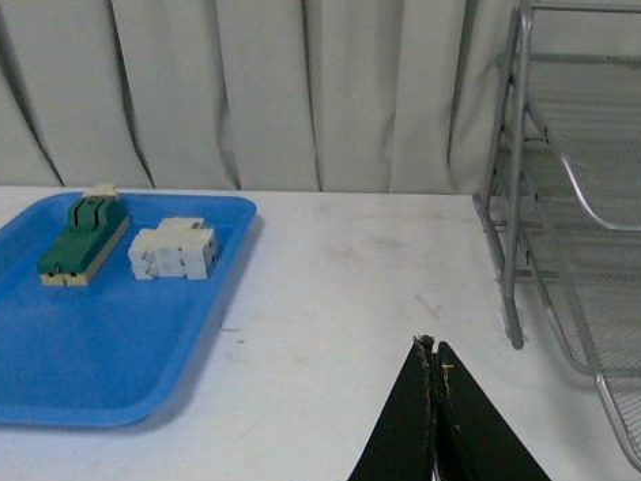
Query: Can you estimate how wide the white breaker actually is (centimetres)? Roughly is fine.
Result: about 8cm
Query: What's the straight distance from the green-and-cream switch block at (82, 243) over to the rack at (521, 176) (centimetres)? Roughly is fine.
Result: about 44cm
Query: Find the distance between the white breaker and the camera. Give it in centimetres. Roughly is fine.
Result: about 54cm
